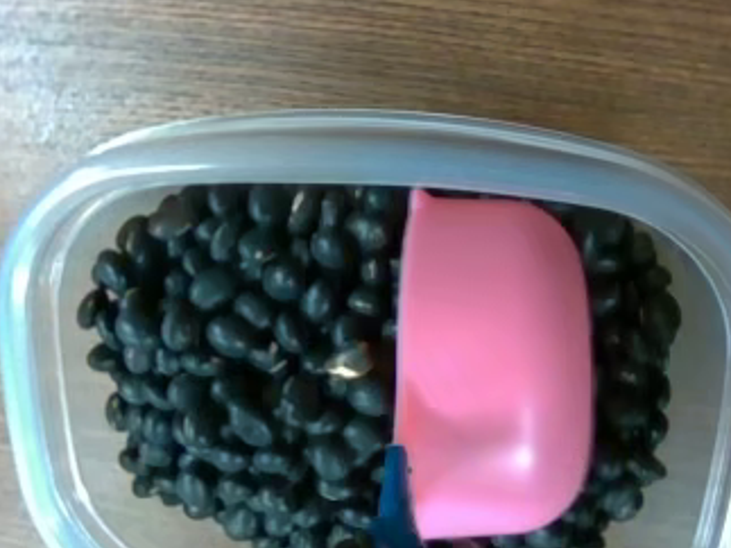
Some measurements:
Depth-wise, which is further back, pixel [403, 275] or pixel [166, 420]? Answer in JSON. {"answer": "pixel [166, 420]"}
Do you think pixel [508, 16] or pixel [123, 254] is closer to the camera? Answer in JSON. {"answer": "pixel [123, 254]"}
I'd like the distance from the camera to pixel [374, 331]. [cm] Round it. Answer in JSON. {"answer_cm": 16}
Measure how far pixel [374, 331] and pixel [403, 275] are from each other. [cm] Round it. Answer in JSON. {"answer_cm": 3}
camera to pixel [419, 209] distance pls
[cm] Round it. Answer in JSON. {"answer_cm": 14}
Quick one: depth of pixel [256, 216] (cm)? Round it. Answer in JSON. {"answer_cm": 16}
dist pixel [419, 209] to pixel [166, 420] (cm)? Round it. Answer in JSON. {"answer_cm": 8}
